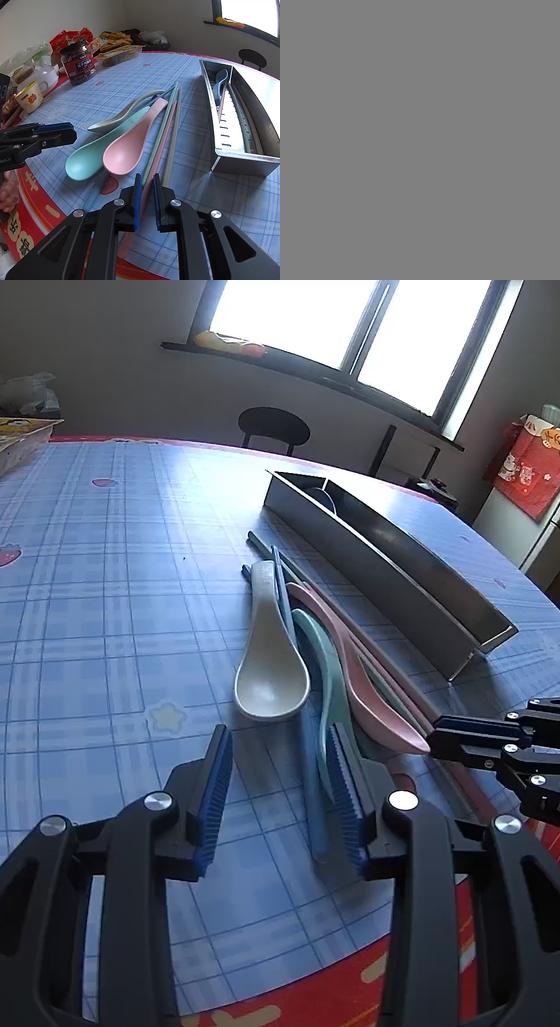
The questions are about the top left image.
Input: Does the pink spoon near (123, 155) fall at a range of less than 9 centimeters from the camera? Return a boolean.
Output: False
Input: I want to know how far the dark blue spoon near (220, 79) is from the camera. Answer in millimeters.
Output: 231 millimeters.
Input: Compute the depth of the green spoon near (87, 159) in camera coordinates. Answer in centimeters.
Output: 14.2 centimeters.
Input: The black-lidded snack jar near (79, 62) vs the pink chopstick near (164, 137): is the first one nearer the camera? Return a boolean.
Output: False
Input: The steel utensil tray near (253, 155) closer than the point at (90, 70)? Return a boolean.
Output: True
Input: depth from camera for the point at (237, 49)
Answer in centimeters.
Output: 68.6 centimeters.
